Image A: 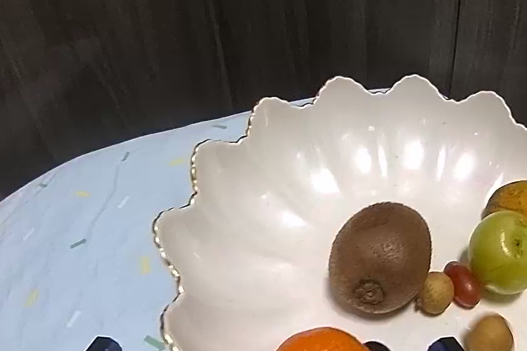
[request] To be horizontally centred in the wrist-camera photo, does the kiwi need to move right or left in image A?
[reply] left
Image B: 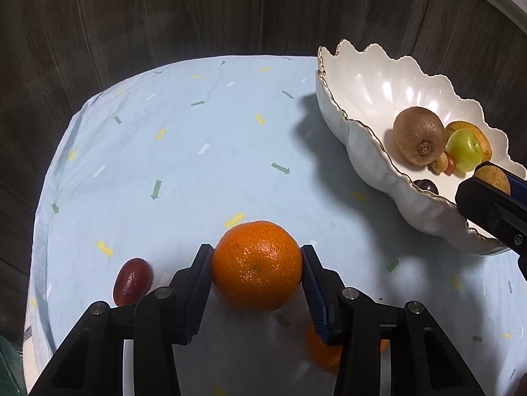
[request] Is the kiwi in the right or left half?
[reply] right
